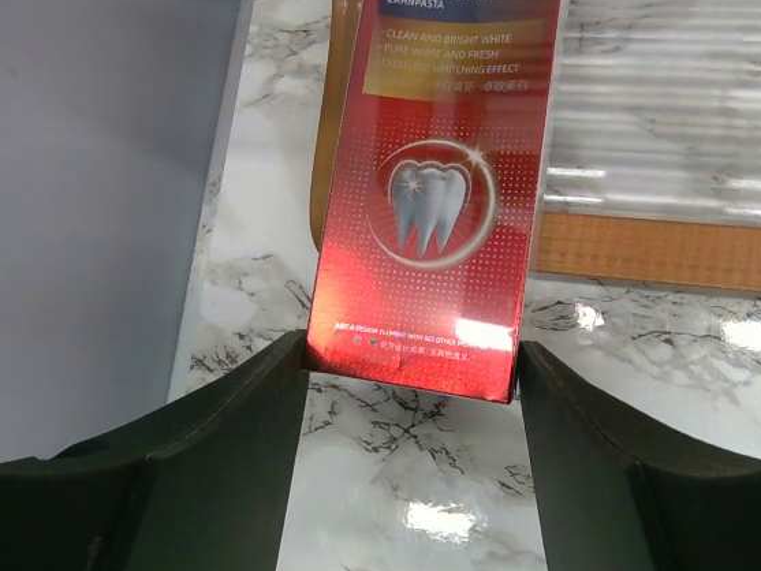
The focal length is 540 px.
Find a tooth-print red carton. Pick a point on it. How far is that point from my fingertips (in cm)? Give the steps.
Where the fingertips would meet: pixel (417, 354), depth ~ 14.9 cm
Tooth-print red carton: pixel (435, 190), depth ~ 14.1 cm
Ahead = object depth - fingertip depth = 14.1 - 14.9 = -0.8 cm
Right of the fingertips ~ 0.5 cm
Down from the fingertips ~ -4.4 cm
Straight-line distance = sqrt(ahead**2 + right**2 + down**2) = sqrt((-0.8)**2 + 0.5**2 + (-4.4)**2) = 4.5 cm
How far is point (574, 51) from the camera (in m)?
0.20
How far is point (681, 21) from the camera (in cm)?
19.4
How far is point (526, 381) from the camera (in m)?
0.13
